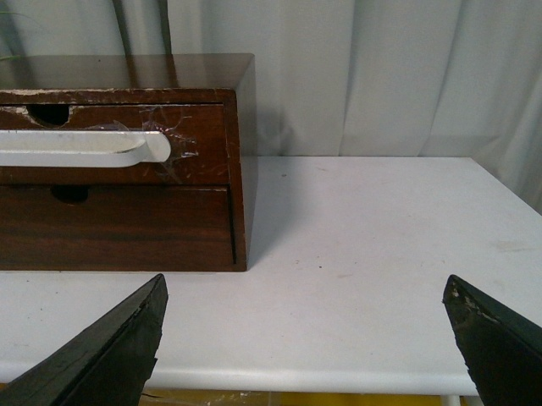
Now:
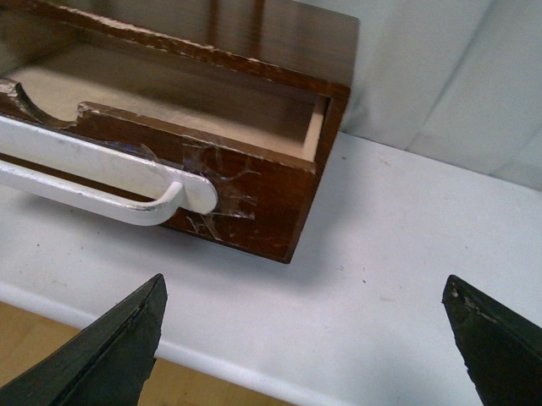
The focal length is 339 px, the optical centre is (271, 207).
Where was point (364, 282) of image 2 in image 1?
[320, 267]
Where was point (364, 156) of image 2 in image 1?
[302, 169]
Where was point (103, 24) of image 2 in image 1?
[17, 95]
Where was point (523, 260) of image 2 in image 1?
[463, 212]
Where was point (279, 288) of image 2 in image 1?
[240, 293]
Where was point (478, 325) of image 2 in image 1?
on the gripper
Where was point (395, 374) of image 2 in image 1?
[364, 335]
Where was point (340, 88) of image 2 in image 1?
[226, 91]
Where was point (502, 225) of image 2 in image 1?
[438, 191]
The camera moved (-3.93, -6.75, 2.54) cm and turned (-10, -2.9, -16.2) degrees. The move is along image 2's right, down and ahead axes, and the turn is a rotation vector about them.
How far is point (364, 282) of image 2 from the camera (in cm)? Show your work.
Same point in image 1: (320, 267)
Lens distortion: small
Without the rotation = (320, 267) rotated by (10, 2.9, 16.2) degrees = (326, 222)
Shift in y = 222 - 282 = -60 px
Pixels from centre = 222 - 207 = 15 px
Depth = (focal length * move down - pixels from centre * move ahead) / shift = (339 * (-6.75) - 15 * 2.54) / (-60) = (-2288.25 - 38.1) / (-60) = -2326.35 / (-60) = 38.8 cm
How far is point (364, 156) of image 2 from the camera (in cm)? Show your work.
Same point in image 1: (302, 169)
Lens distortion: small
Without the rotation = (302, 169) rotated by (10, 2.9, 16.2) degrees = (339, 121)
Shift in y = 121 - 156 = -35 px
Pixels from centre = 121 - 207 = -86 px
Depth = (focal length * move down - pixels from centre * move ahead) / shift = (339 * (-6.75) - (-86) * 2.54) / (-35) = (-2288.25 - (-218.44)) / (-35) = -2069.81 / (-35) = 59.1 cm
